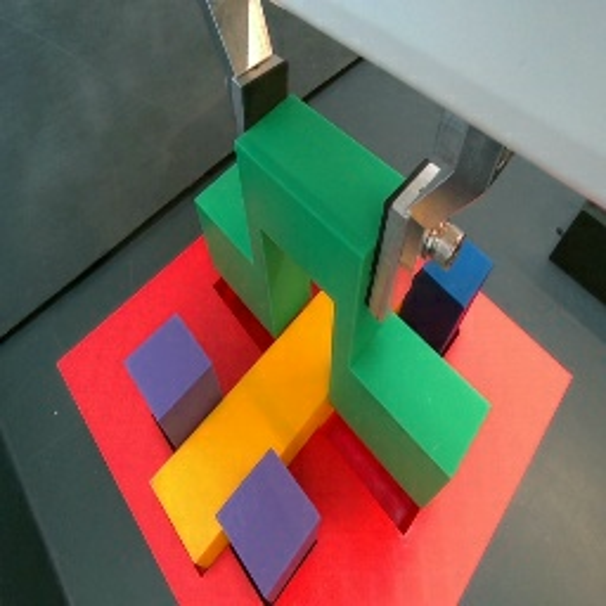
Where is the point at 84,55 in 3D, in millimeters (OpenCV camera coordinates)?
(-176, -156, 304)

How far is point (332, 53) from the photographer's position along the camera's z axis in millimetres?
430

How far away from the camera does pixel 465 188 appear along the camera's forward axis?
9.5cm

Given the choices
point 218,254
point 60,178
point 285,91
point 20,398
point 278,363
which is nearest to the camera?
point 285,91

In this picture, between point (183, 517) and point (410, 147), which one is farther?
point (410, 147)

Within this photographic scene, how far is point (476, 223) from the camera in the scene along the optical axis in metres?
0.351

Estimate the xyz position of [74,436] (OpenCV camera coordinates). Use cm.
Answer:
(-16.1, 7.2, 26.7)

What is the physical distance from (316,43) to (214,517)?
0.390m

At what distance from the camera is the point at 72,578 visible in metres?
0.231

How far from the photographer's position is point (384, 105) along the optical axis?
0.423 meters

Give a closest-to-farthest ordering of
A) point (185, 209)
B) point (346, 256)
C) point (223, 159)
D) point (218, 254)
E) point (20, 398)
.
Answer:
point (346, 256) → point (218, 254) → point (20, 398) → point (185, 209) → point (223, 159)

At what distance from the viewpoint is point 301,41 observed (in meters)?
0.407

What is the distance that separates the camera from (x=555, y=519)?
0.806ft

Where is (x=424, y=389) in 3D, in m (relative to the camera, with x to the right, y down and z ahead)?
(0.055, 0.027, 0.159)

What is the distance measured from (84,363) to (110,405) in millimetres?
30

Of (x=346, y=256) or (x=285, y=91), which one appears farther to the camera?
(x=285, y=91)

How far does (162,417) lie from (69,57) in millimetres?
266

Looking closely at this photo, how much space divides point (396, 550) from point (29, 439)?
10.17 inches

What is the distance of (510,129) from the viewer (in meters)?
0.062

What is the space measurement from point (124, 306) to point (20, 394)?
0.113 m

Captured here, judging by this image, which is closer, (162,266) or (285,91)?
(285,91)

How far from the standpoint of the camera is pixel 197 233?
13.59 inches

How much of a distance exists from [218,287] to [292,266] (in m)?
0.086
